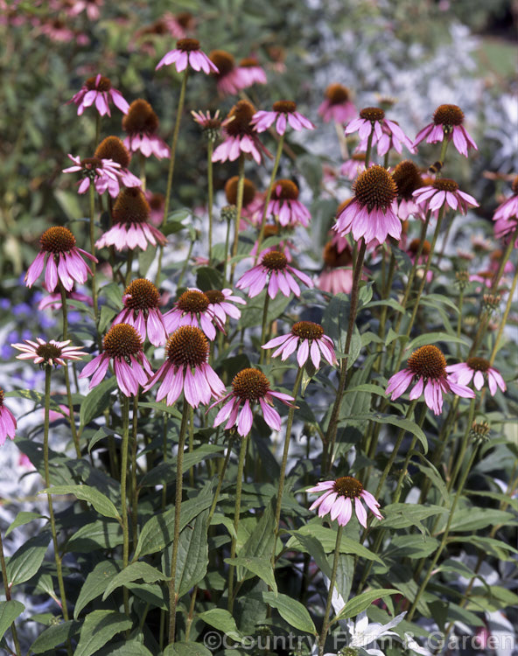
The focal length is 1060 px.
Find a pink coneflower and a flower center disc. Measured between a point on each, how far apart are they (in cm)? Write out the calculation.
Pink coneflower: at (427, 379), depth ≈ 94.6 cm
Flower center disc: at (375, 188), depth ≈ 89.3 cm
Difference in the image plane ≈ 17.2 cm
Depth difference = 94.6 - 89.3 = 5.3 cm
Distance = √(difference in the image plane² + depth difference²) = √(17.2² + 5.3²) = 18.0 cm
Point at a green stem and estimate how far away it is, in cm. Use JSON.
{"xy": [48, 485], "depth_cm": 95.9}
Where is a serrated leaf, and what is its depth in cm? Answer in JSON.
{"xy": [87, 497], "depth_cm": 89.6}
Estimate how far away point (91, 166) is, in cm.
102.4
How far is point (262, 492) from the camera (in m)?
1.012
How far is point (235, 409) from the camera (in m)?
0.885
